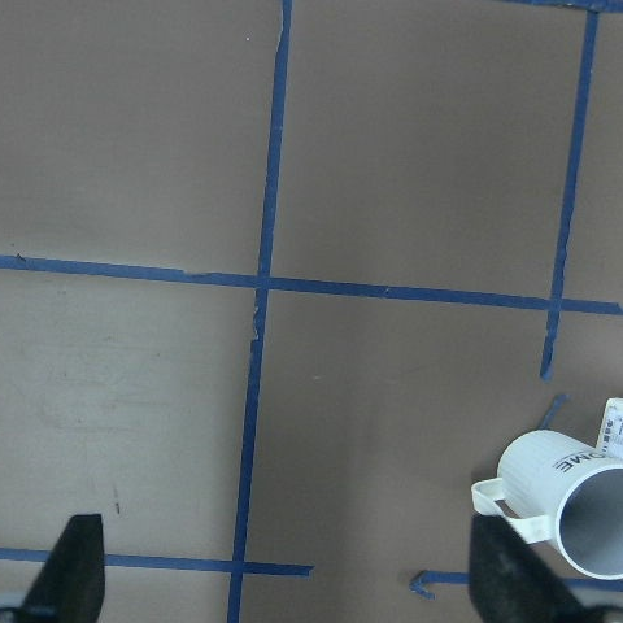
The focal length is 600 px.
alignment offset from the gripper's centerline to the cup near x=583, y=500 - 262 millimeters to the right / 127 millimeters down
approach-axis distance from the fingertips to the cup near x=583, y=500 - 308 millimeters
